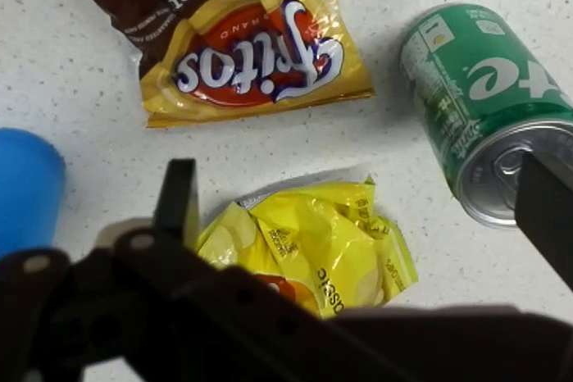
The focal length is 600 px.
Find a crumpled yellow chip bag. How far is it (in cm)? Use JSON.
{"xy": [327, 245], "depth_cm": 34.2}
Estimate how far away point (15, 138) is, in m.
0.33
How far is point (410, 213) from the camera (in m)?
0.38
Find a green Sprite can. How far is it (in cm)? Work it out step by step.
Location: (482, 77)
Edges: (428, 138), (552, 78)
Apparent span = sqrt((552 - 428)^2 + (138 - 78)^2) = 138 px
Real span: about 5.3 cm
Distance = focal length * real span / apparent span = 600 * 5.3 / 138 = 23.0 cm
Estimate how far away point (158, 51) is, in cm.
28.4
